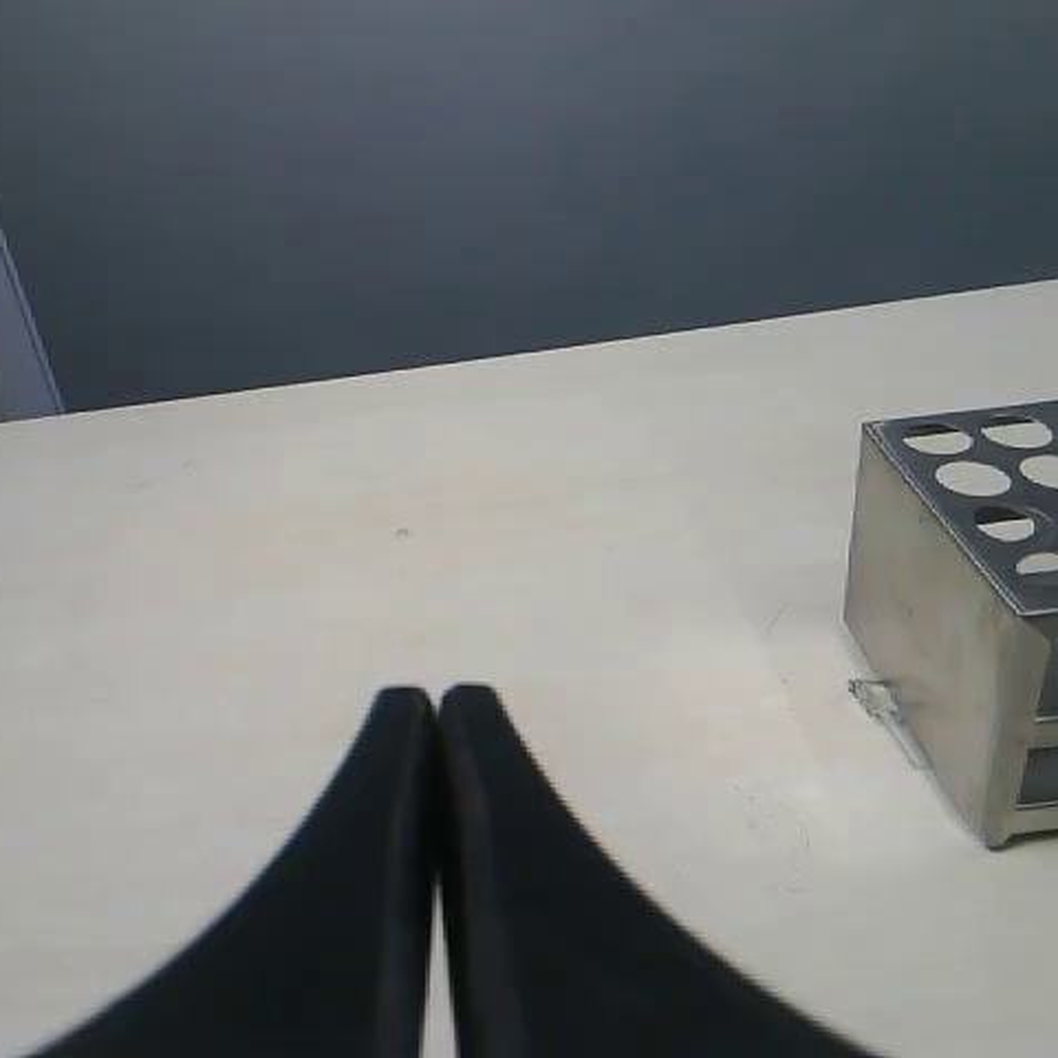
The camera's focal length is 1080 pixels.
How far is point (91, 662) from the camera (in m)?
0.48
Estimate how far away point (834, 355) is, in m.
0.66
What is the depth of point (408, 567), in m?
0.51
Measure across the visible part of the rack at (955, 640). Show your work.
Actual size ≈ 15.6 cm
Edges: (987, 408), (987, 845)
Size in pixels = 845 - 408 = 437 px
